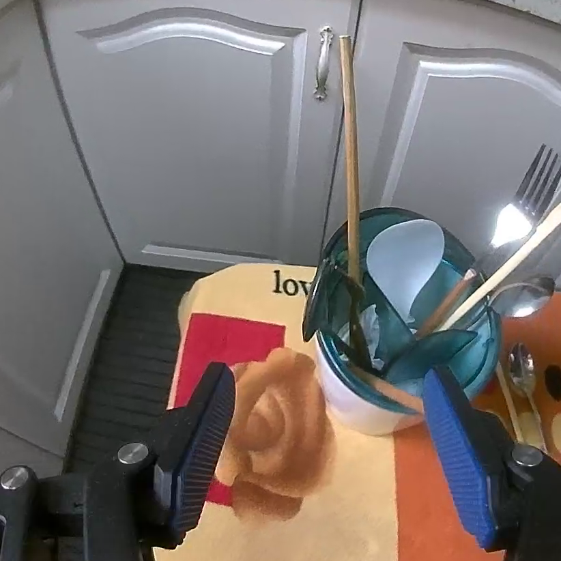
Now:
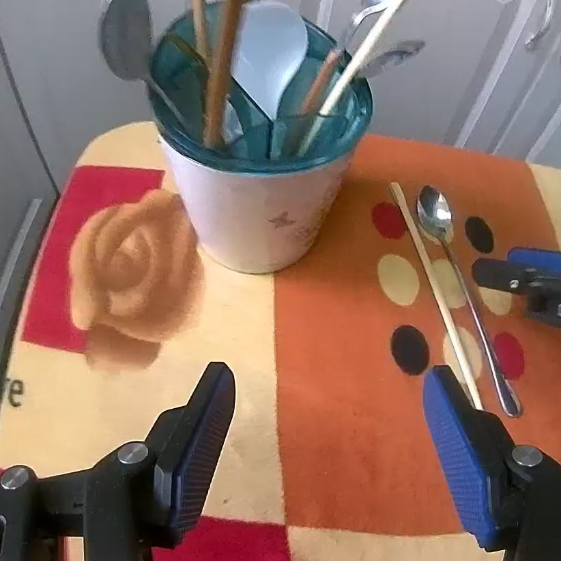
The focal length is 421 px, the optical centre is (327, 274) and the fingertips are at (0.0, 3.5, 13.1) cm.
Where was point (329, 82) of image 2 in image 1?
[466, 299]
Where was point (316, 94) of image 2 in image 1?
[453, 310]
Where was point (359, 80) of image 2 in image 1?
[493, 305]
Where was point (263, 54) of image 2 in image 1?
[404, 261]
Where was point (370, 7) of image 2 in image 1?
[509, 234]
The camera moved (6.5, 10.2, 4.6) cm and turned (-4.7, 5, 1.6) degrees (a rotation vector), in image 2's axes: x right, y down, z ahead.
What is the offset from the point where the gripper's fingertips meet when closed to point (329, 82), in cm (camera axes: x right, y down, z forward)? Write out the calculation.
In image 1: (466, 299)
Lens distortion: too large to triangulate
Depth by eye ≈ 23.4 cm
Right of the camera ≈ 0.2 cm
Down from the camera ≈ -11.5 cm
From the fingertips = (right, down, depth) - fingertips = (0.2, -11.5, 23.4) - (0.0, 3.5, 13.1) = (0.2, -15.0, 10.3) cm
If I closed now, would that point be between the fingertips? no
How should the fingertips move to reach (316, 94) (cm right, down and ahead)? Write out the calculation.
In image 1: (453, 310)
Lens distortion: noticeable, but triangulation still works here
Without the rotation = (453, 310) rotated by (4.7, -5, -1.6) degrees = (414, 272)
Disparity in y = 272 - 94 = 178 px
Pixels from centre = 272 - 274 = -2 px
Depth = (focal length * move down - pixels from centre * move ahead) / disparity = (421 * 10.2 - (-2) * 4.6) / 178 = (4294.2 - (-9.2)) / 178 = 4303.4 / 178 = 24.2 cm
Right of the camera ≈ -0.7 cm
Down from the camera ≈ -11.1 cm
From the fingertips = (right, down, depth) - fingertips = (-0.7, -11.1, 24.2) - (0.0, 3.5, 13.1) = (-0.7, -14.6, 11.1) cm
If I closed now, would that point be between the fingertips? no
